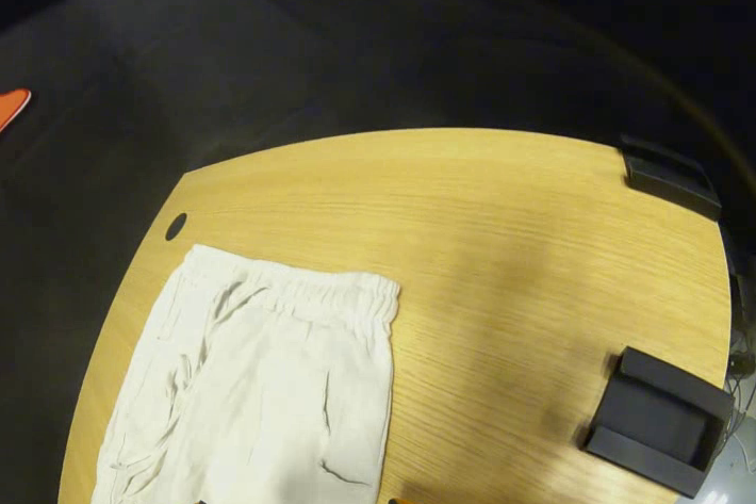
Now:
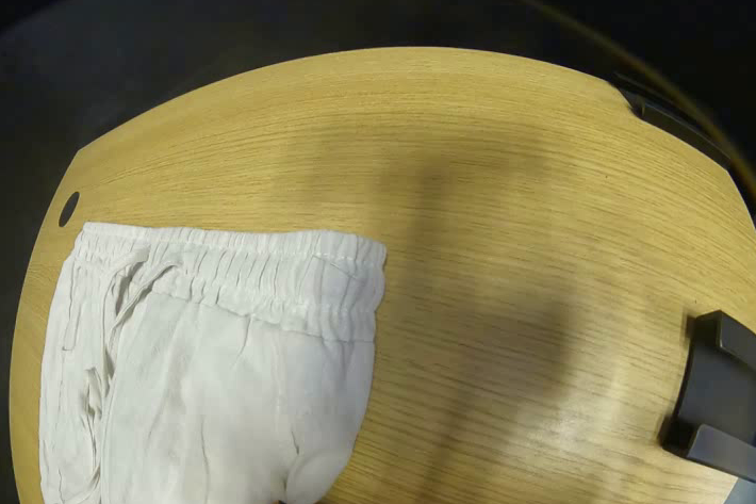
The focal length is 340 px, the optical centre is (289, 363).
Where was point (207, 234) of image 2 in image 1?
[291, 273]
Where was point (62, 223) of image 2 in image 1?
[168, 237]
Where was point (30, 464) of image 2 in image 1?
[90, 431]
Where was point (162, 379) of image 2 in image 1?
[240, 367]
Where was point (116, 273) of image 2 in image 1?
[220, 287]
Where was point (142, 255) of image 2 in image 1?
[241, 277]
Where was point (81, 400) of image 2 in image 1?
[168, 377]
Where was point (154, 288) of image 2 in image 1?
[250, 301]
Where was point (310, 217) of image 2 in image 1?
[361, 272]
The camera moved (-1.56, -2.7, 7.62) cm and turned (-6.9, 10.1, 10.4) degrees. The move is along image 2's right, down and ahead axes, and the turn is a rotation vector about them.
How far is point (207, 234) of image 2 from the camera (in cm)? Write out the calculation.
Same point in image 1: (291, 273)
Lens distortion: too large to triangulate
Estimated depth ≈ 18.1 cm
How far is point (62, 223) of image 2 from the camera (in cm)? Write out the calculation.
Same point in image 1: (168, 237)
Lens distortion: too large to triangulate
Estimated depth ≈ 34.2 cm
